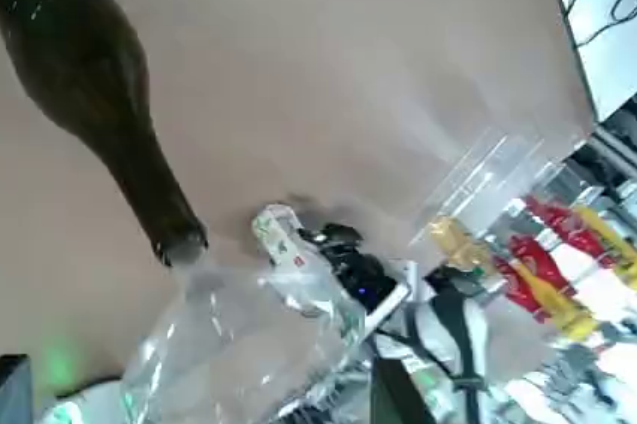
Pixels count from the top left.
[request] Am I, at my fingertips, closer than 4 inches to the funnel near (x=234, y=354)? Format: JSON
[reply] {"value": false}
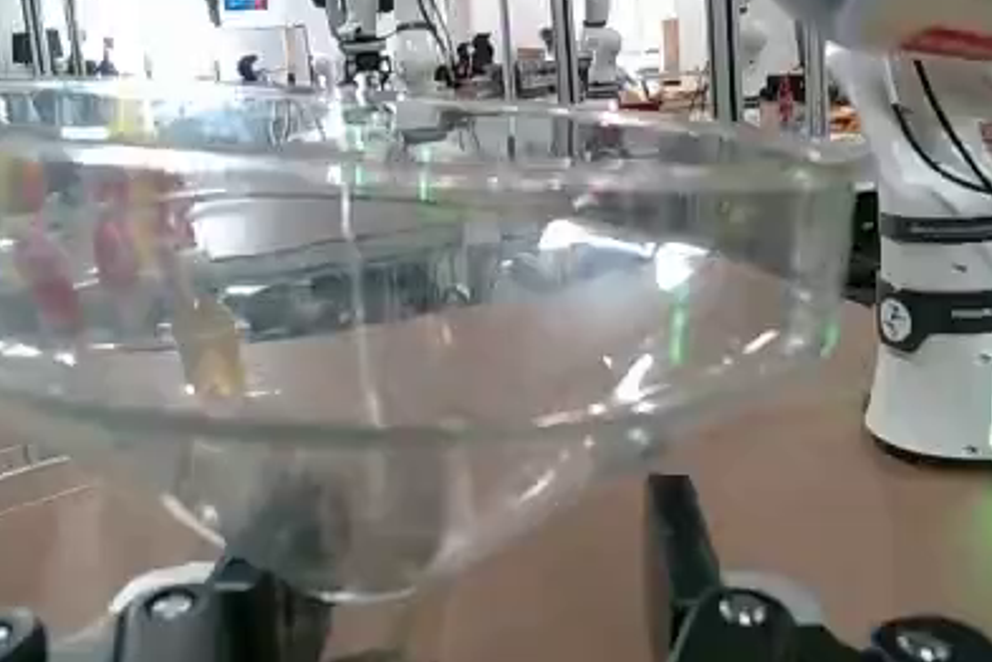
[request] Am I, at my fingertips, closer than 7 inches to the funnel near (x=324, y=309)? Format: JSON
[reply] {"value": true}
